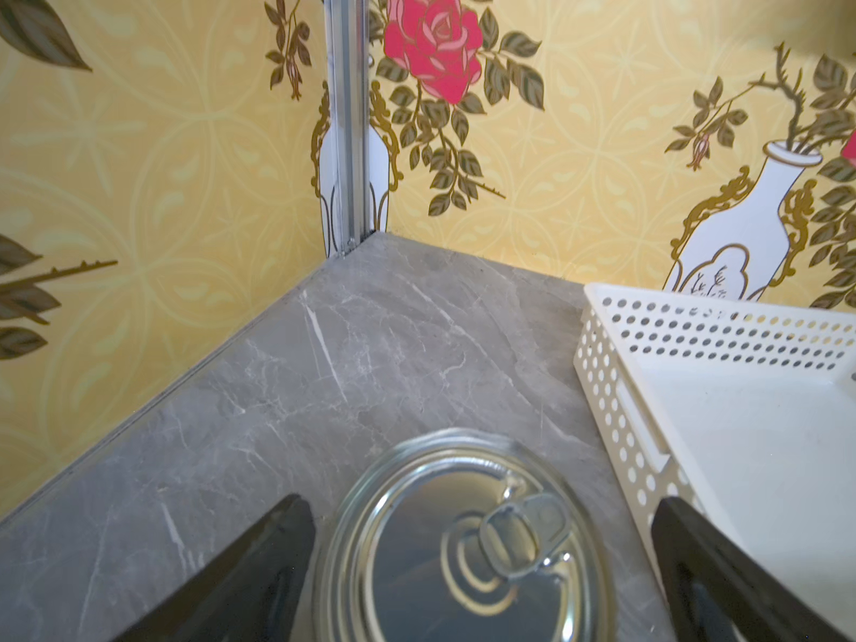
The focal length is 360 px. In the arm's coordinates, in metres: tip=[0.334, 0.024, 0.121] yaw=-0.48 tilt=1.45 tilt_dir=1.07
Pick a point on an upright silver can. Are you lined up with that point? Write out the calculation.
Upright silver can: at (460, 564)
Going straight down, the gripper lands at: (466, 558)
Gap right in the image ≈ -0.001 m
Gap up in the image ≈ -0.002 m
Image right, in the arm's axes = (cos(yaw), sin(yaw)) = (cos(-0.48), sin(-0.48)) = (0.887, -0.462)
Image up, in the arm's axes = (-sin(yaw), cos(yaw)) = (0.462, 0.887)
Move = gap right × image right + gap up × image up = -0.001 × (0.887, -0.462) + (-0.002) × (0.462, 0.887) = (-0.002, -0.001) m
Target = tip + move = (0.334, 0.024) + (-0.002, -0.001) = (0.332, 0.023) m
Length of the move = √((-0.002)² + (-0.001)²) = 0.002 m
Lined up (within 0.02 m)? 0.002 < 0.02, so yes
